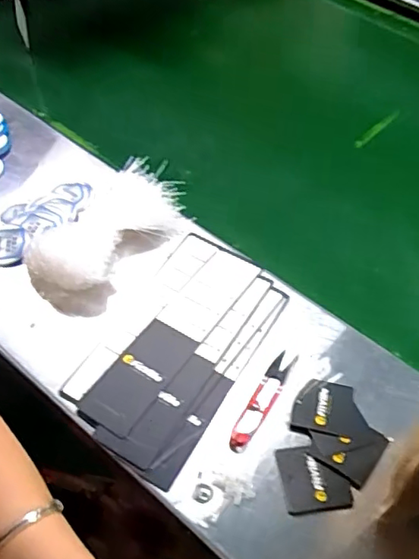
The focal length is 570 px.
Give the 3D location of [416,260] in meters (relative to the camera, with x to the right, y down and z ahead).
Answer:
(0.220, -0.020, 0.613)

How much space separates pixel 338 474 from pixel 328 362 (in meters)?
0.102

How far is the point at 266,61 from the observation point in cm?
93.5

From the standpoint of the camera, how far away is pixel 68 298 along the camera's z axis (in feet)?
1.788

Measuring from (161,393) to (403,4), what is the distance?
2.514 feet

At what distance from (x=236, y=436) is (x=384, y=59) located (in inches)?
27.45

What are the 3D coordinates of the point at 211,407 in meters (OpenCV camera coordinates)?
(0.002, 0.108, 0.473)

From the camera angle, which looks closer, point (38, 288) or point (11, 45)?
point (38, 288)

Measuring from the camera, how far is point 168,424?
1.505ft

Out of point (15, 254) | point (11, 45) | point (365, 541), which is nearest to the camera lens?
point (365, 541)

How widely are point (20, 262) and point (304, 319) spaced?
0.280 m

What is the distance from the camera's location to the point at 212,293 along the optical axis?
1.772 feet

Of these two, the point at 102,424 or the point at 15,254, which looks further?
the point at 15,254

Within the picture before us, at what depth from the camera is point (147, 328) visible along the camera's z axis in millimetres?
516

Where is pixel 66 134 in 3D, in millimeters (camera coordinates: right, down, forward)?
(-175, -176, 705)

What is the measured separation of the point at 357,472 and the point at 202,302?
0.661ft

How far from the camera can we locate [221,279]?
0.553m

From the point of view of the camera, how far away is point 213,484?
0.432 m

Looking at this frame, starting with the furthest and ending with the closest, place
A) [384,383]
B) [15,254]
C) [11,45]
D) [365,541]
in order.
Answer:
[11,45] > [15,254] > [384,383] > [365,541]

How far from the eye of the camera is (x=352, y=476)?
44.1 cm

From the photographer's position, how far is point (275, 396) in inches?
19.01

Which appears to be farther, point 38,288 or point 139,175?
point 139,175

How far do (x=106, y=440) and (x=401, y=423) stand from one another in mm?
243
